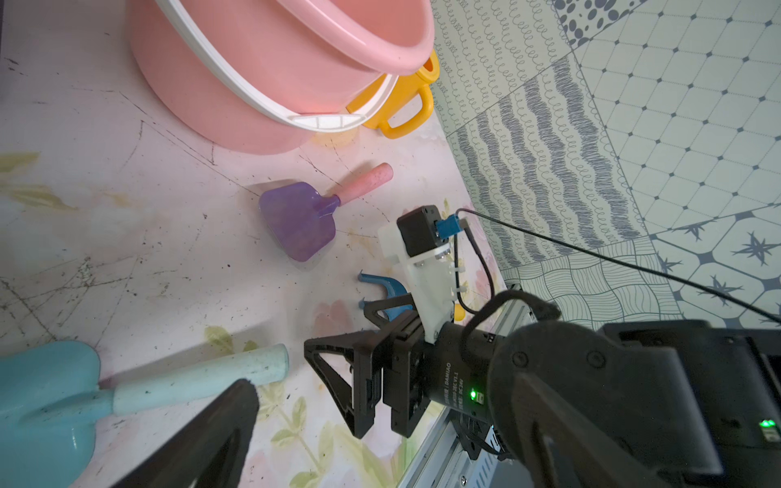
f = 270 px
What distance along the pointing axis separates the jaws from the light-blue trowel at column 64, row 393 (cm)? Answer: 3.9 centimeters
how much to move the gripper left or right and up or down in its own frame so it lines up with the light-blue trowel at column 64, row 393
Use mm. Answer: 184 millimeters to the left and 57 millimeters down
